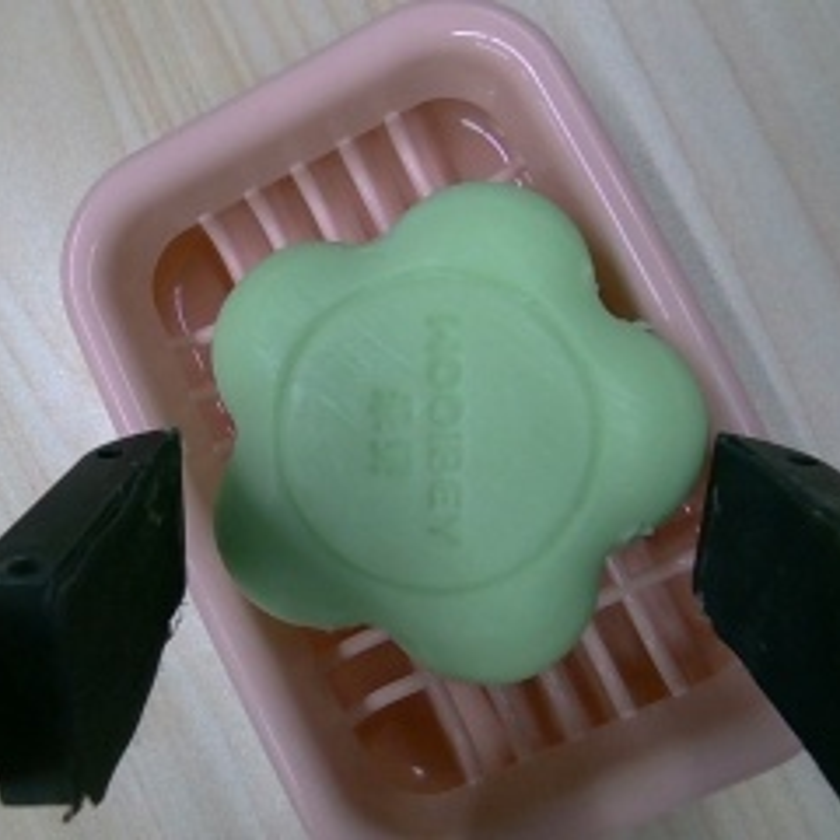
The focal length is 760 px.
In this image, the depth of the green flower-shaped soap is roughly 9.0 cm.
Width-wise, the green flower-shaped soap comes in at 5.7 cm.
